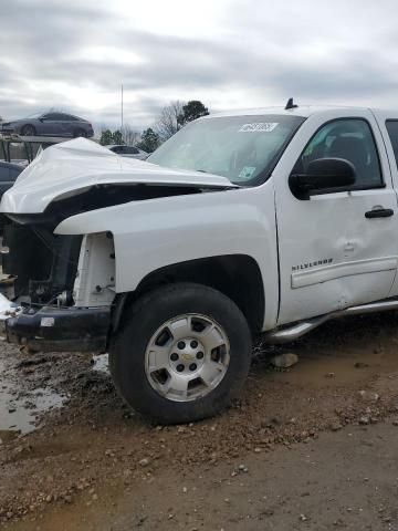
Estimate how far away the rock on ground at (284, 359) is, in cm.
473.0
